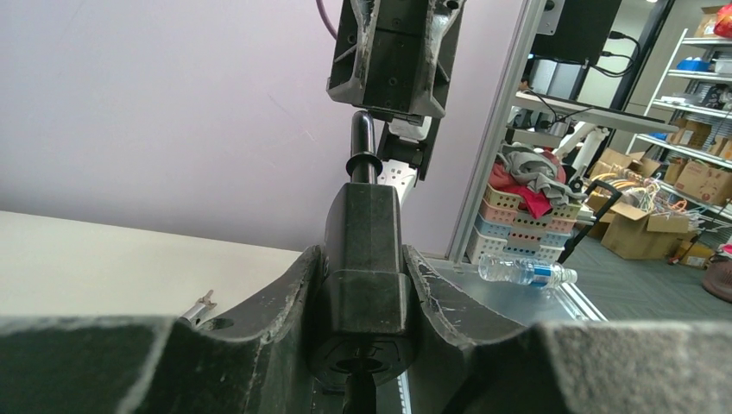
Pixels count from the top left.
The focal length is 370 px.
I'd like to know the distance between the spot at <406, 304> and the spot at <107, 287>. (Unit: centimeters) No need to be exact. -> Going straight from the spot at <406, 304> to the spot at <107, 287> covers 67 cm.
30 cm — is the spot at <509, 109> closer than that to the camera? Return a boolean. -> False
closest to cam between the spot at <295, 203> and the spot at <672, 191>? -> When the spot at <295, 203> and the spot at <672, 191> are compared by distance to the camera, the closer is the spot at <295, 203>.
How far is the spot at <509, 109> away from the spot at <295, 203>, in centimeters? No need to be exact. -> Measured point to point, the spot at <509, 109> and the spot at <295, 203> are 48 cm apart.
